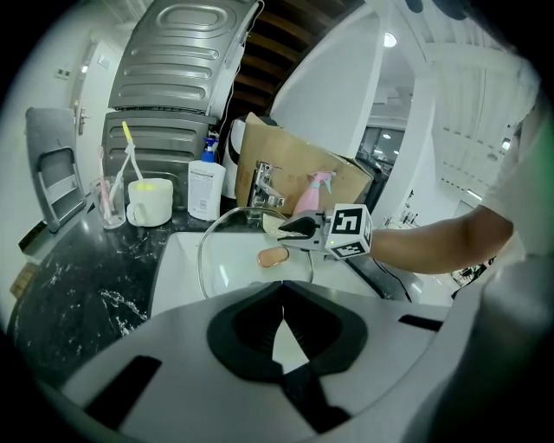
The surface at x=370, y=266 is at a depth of 34.4 cm.
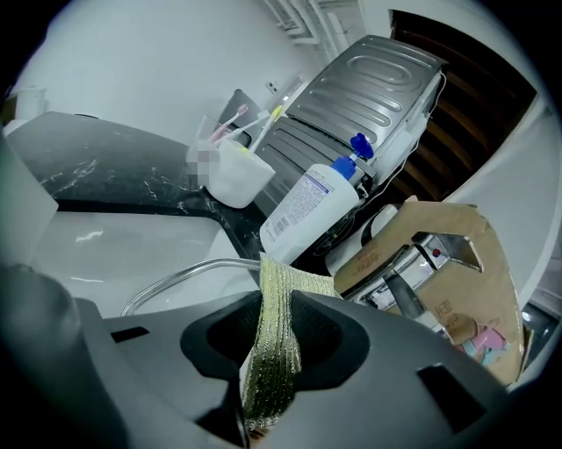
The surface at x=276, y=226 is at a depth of 18.5 cm.
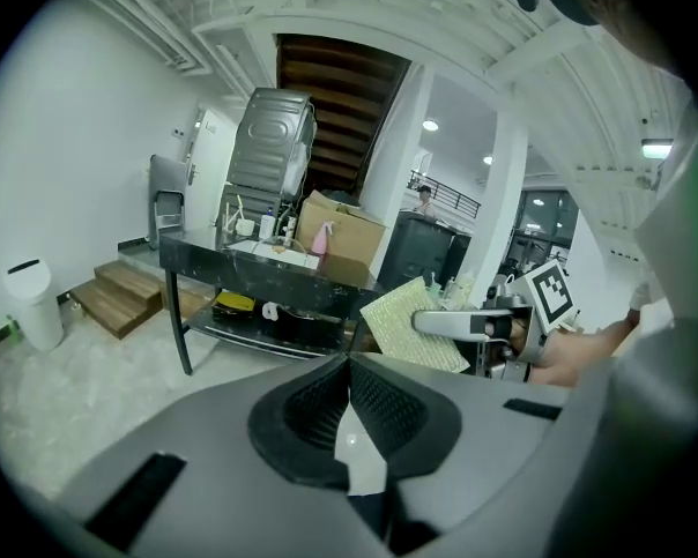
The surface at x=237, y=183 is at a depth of 110.4 cm.
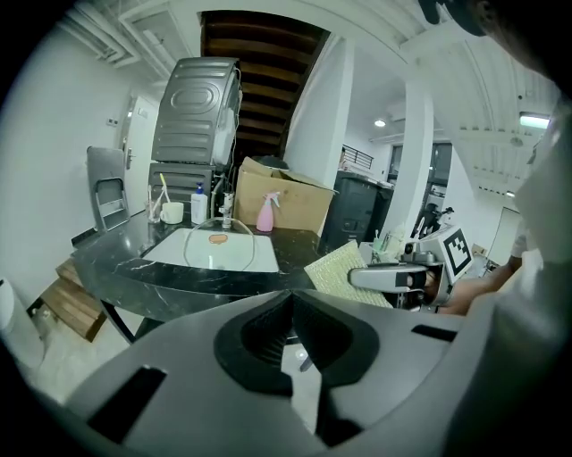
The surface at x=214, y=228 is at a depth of 61.7 cm.
